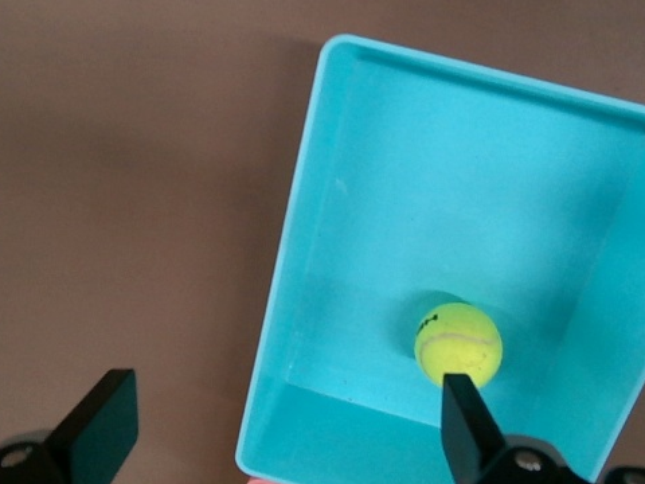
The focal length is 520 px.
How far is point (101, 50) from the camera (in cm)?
40.6
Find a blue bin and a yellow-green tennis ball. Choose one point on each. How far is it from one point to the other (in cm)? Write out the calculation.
Blue bin: pixel (559, 207), depth ≈ 39.5 cm
Yellow-green tennis ball: pixel (457, 340), depth ≈ 37.9 cm
Offset across the image ≈ 12.7 cm
Depth offset = 39.5 − 37.9 = 1.6 cm
Distance = √(offset across the image² + depth offset²) = √(12.7² + 1.6²) = 12.8 cm
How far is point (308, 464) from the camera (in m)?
0.395
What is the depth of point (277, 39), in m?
0.386
